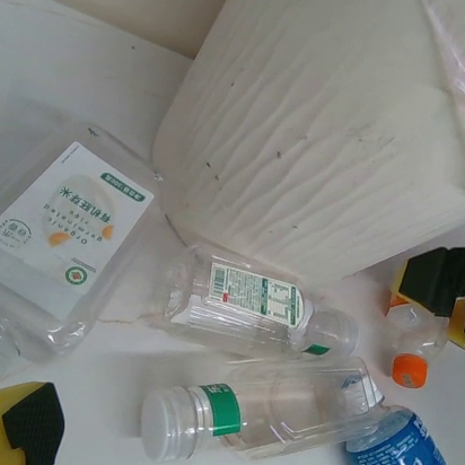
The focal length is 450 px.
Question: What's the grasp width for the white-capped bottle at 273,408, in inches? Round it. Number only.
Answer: 3

